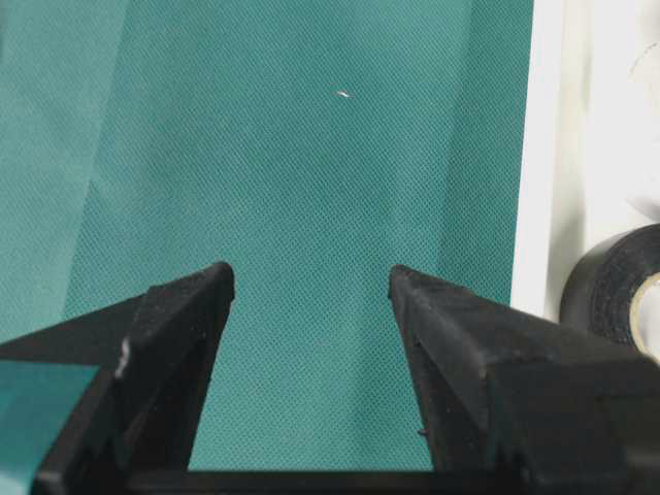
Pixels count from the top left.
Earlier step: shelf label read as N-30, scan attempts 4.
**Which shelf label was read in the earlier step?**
The shelf label was N-30.

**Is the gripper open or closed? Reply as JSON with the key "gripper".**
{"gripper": "open"}

**Estimate how far the black roll at 619,290 lies from the spot at pixel 587,238 in the physical scene. Answer in cm. Just the number.**
3.0

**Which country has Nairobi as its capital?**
Kenya

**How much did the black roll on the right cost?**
Can't tell from the photo

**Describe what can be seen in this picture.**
Two black gripper fingers reach in over a teal textured fabric, with a white surface and a black roll along the right side.

